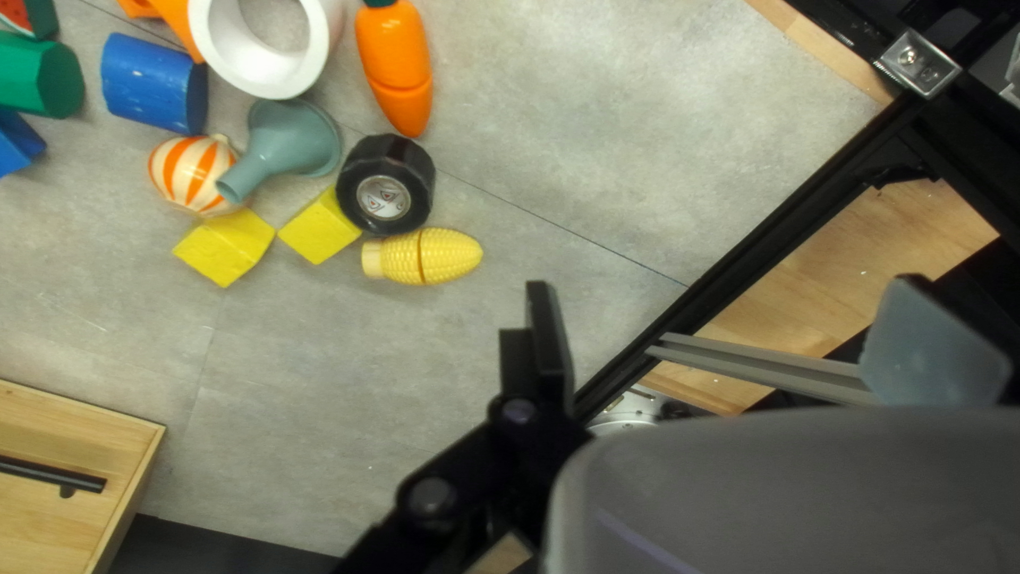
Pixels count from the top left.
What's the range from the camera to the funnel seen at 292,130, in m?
Estimated at 0.323 metres.
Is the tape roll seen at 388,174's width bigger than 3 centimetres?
Yes.
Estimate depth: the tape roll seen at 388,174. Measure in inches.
Its depth is about 12.8 inches.
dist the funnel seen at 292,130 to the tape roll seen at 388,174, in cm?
Close to 5.9 centimetres.
